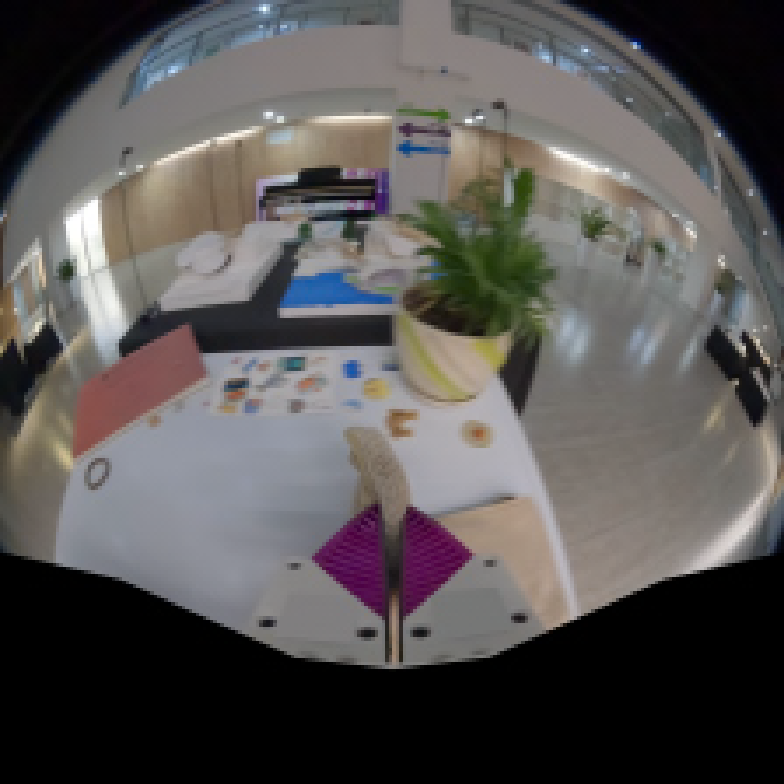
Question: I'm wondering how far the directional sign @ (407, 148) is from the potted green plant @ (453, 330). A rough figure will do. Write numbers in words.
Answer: three hundred seventeen centimetres

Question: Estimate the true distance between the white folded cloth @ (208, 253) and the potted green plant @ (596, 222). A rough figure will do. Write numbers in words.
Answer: four hundred ninety-four centimetres

